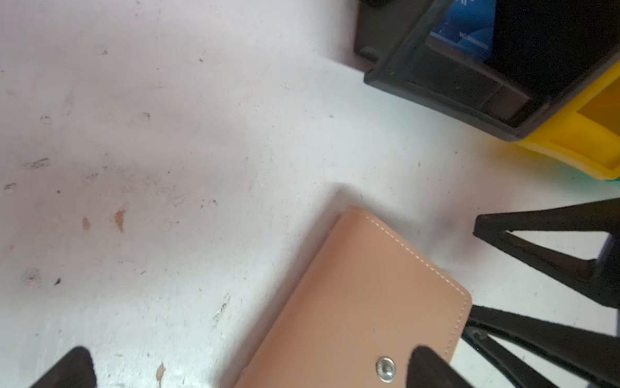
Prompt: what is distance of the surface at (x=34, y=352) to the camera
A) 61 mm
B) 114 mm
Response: B

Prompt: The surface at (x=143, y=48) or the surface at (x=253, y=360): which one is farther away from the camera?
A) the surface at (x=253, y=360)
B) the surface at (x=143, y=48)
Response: A

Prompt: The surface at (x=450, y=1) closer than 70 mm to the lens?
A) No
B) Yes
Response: A

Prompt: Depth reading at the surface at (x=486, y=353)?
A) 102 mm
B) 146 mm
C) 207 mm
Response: C

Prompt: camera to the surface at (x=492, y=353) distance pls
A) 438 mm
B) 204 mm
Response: B

